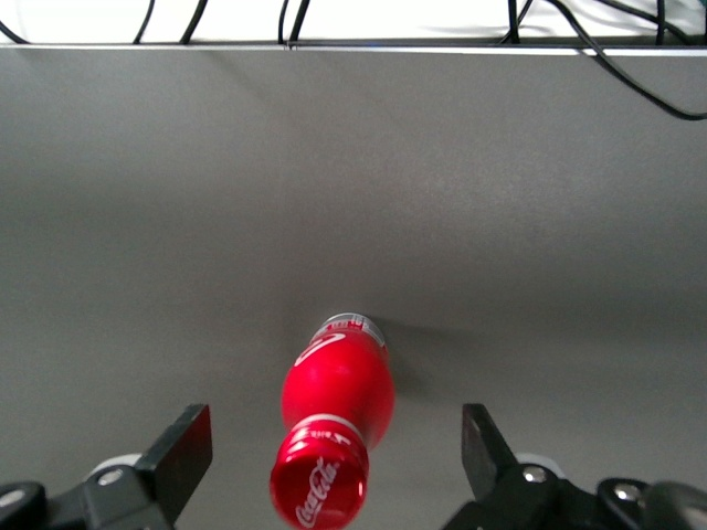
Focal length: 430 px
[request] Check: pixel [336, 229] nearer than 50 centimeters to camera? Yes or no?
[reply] Yes.
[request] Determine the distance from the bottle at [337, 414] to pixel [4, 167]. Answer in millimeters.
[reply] Estimated: 308 millimeters.
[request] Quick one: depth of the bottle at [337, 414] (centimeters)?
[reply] I'd say 15.3 centimeters.
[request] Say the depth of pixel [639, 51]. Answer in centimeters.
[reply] It's about 28.1 centimeters away.
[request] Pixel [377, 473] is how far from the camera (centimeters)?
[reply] It's 29.6 centimeters away.
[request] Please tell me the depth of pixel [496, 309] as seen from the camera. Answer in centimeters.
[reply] That's 29.7 centimeters.
